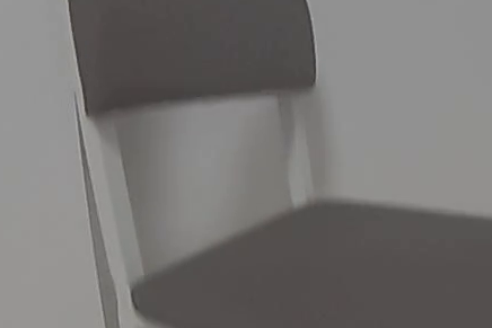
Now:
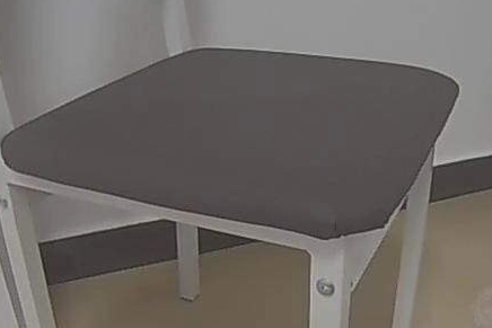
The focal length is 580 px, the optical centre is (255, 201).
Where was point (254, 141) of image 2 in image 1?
[381, 307]
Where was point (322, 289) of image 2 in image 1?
out of view
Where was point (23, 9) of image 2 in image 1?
[157, 159]
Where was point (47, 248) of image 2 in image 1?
out of view
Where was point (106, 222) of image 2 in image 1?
out of view
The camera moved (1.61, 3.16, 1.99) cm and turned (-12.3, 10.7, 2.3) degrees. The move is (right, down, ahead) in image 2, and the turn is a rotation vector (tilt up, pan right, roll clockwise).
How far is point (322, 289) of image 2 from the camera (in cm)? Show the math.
Same point in image 1: out of view, so can't triangulate
Estimated depth ≈ 42.9 cm
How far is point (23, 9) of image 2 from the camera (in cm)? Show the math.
Same point in image 1: (157, 159)
Lens distortion: too large to triangulate
Estimated depth ≈ 81.5 cm
